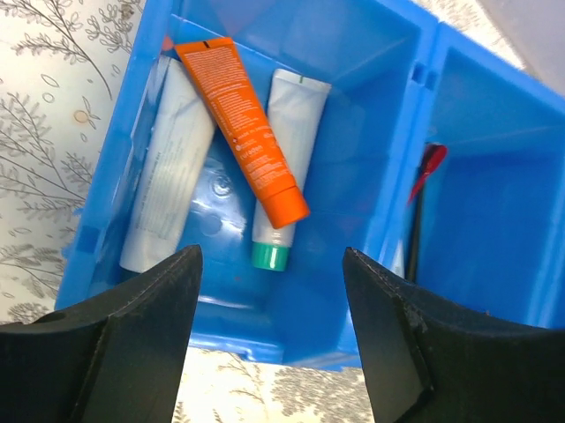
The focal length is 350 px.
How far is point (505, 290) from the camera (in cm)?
26.5
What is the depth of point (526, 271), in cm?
25.5
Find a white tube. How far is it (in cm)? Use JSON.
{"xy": [183, 131], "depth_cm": 24.3}
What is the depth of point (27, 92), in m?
0.227
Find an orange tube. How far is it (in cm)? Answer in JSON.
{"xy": [213, 62], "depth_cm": 24.7}
